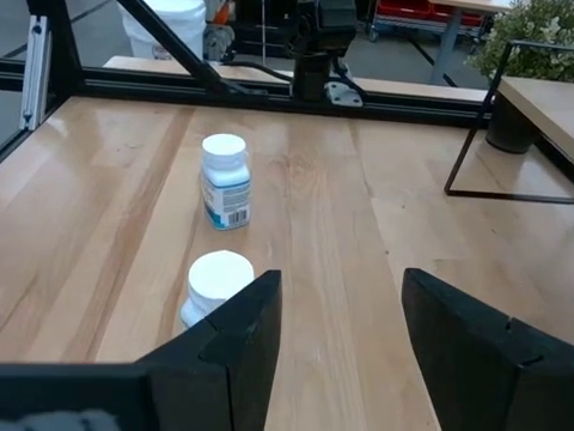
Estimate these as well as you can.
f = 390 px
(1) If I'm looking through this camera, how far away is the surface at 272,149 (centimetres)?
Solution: 51.8 cm
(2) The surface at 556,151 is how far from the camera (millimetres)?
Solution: 552 mm
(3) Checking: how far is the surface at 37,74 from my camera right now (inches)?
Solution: 20.3 in
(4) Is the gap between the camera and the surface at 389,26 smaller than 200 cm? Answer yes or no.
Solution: No
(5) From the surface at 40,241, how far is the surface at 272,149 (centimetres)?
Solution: 28.2 cm
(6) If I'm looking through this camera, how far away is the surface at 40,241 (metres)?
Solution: 0.358 m
